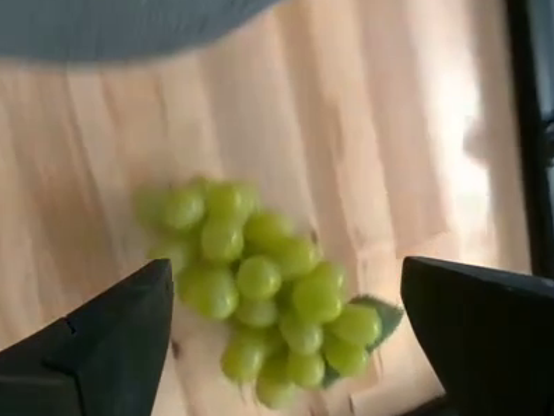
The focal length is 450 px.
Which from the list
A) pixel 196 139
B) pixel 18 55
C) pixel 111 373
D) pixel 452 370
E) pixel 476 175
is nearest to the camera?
pixel 111 373

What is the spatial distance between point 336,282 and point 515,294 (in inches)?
4.79

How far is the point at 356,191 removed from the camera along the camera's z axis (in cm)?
25.2

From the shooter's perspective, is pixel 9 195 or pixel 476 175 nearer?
pixel 9 195

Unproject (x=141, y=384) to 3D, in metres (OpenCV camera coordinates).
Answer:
(-0.024, 0.032, 0.081)

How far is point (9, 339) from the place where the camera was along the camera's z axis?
0.20m

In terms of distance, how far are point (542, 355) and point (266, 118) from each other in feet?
0.59

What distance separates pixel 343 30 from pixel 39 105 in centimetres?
15.4

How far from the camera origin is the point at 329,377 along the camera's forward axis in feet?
0.68

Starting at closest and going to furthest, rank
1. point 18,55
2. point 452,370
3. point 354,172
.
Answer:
point 452,370, point 18,55, point 354,172

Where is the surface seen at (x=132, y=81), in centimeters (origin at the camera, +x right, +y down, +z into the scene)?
(-6.6, -5.8, 20.2)

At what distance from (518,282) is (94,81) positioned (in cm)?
18.2

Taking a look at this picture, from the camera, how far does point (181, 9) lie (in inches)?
8.09

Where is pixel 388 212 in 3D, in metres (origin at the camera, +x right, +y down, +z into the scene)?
(0.062, 0.002, 0.262)

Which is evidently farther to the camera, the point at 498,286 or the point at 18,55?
the point at 18,55

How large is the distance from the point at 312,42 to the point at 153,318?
0.19 meters

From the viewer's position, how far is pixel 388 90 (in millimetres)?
253

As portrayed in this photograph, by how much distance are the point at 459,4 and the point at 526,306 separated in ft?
0.79

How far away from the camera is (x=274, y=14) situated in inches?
8.80

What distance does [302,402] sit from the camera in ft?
0.83

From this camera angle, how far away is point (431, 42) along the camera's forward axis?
26.0 cm

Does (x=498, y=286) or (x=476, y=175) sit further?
(x=476, y=175)

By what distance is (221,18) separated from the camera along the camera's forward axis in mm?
213
